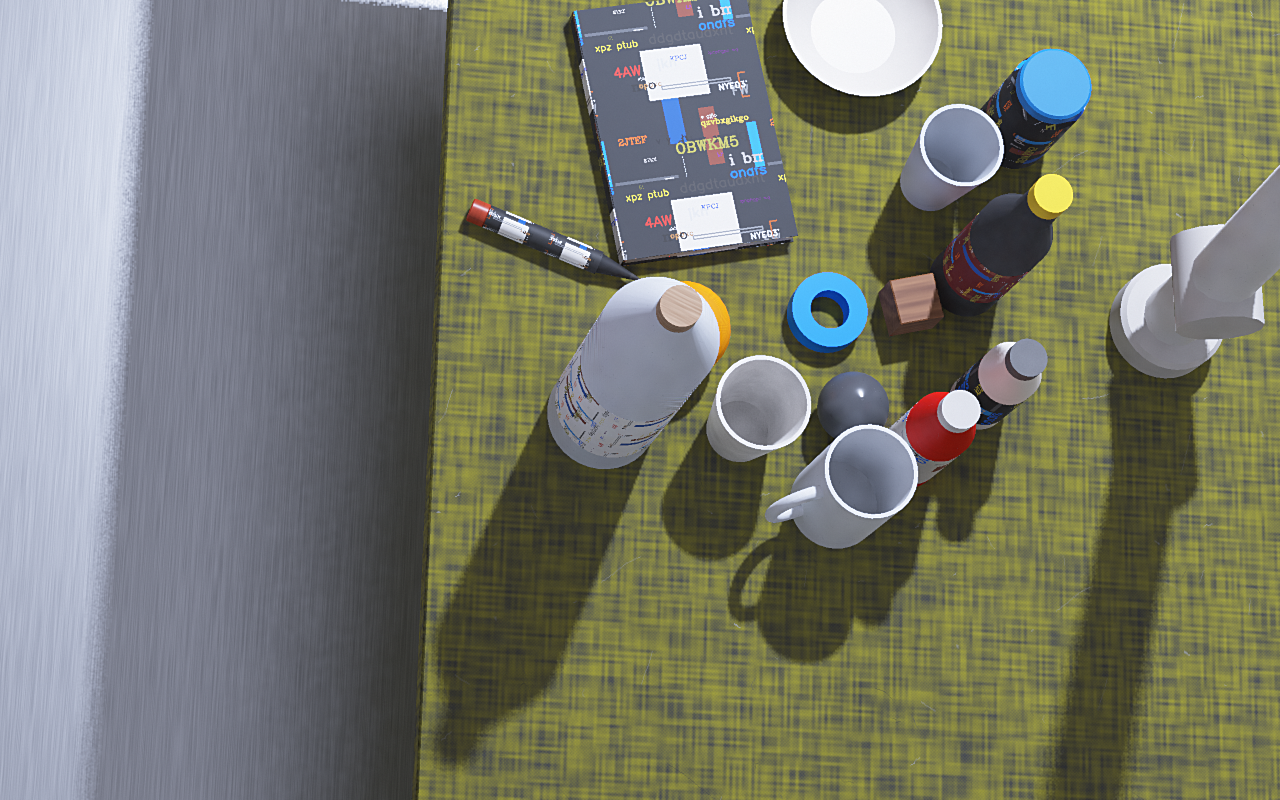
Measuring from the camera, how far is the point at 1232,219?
230.8cm

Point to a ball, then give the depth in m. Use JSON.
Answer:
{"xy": [852, 403], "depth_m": 2.430}

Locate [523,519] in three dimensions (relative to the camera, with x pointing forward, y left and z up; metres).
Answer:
(2.415, 0.090, -0.092)

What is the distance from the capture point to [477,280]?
2.456m

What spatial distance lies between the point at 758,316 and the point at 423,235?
2.472 feet

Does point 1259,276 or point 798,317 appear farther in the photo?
point 798,317

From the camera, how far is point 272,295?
10.251 ft

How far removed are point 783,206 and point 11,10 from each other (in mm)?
1017

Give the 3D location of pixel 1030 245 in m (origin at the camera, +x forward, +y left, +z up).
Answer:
(2.372, -0.297, 0.117)

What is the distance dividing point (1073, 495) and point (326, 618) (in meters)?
0.866

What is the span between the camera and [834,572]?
2.452 metres

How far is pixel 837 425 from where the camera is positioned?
7.997 ft

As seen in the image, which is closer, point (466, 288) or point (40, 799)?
point (466, 288)

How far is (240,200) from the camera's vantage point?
123.73 inches

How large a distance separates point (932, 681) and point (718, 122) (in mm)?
478

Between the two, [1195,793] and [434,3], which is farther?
[434,3]

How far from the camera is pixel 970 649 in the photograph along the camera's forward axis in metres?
2.457

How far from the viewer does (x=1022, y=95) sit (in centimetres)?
245.1
